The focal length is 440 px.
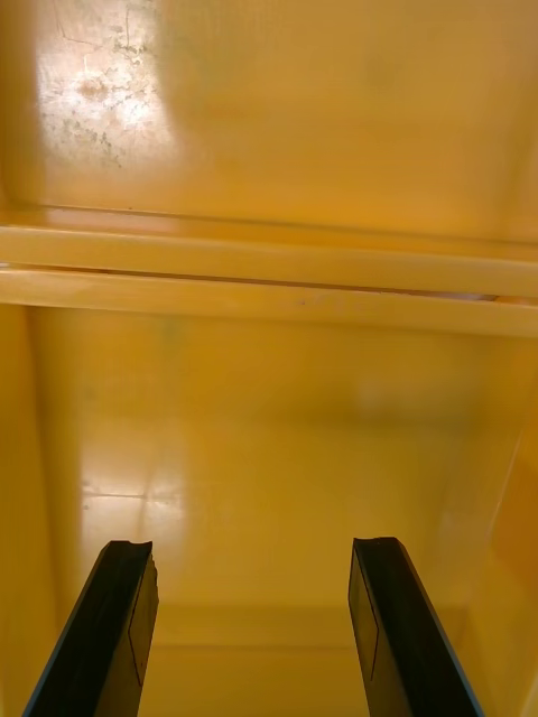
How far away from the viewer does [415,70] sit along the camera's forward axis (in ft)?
0.69

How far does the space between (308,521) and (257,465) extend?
5.7cm

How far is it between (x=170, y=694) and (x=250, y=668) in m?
0.06

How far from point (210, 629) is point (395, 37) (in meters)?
0.39

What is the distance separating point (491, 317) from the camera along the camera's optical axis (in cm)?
18.6

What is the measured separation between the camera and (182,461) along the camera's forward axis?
275mm

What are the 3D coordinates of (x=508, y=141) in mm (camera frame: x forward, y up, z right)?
(223, 106, 128)

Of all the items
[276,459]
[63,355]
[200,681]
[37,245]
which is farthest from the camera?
[200,681]

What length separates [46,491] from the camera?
0.916 ft

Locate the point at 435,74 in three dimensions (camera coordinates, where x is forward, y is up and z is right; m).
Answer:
(0.212, 0.133, 0.086)

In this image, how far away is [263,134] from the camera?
218 millimetres

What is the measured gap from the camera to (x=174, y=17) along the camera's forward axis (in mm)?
200

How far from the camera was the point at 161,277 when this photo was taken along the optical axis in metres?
0.18

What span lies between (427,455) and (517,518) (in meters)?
0.07

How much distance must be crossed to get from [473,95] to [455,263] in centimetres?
10.2

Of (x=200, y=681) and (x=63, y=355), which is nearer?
(x=63, y=355)

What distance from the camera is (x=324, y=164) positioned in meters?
0.22

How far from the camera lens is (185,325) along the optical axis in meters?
0.25

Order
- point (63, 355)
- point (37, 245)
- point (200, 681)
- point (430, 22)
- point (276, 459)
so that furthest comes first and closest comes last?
point (200, 681) → point (276, 459) → point (63, 355) → point (430, 22) → point (37, 245)

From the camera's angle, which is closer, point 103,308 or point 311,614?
point 103,308

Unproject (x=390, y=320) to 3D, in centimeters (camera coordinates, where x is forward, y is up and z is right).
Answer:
(18.5, 1.1, 5.6)

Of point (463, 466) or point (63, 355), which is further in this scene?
point (463, 466)

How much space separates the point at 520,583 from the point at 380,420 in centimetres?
13.8
